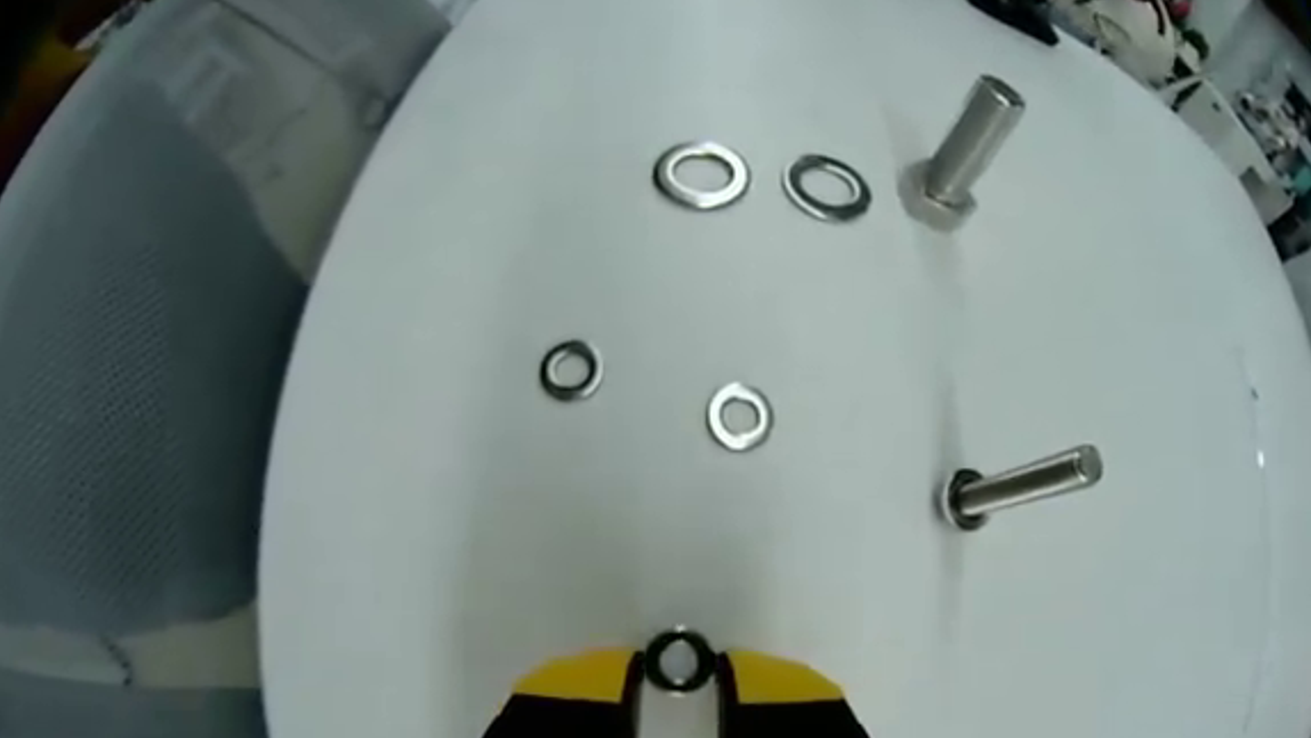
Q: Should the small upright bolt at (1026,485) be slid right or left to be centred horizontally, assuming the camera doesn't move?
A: left
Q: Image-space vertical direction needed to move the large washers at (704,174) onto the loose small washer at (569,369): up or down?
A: down
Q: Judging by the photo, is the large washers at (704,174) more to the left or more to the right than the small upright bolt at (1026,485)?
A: left
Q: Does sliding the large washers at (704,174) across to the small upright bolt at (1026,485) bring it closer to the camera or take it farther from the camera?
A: closer
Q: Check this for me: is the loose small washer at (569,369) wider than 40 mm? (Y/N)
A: N.
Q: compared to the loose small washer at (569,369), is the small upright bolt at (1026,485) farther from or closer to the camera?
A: closer
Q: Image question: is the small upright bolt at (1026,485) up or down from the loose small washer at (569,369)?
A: down
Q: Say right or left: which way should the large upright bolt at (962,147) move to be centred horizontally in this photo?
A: left
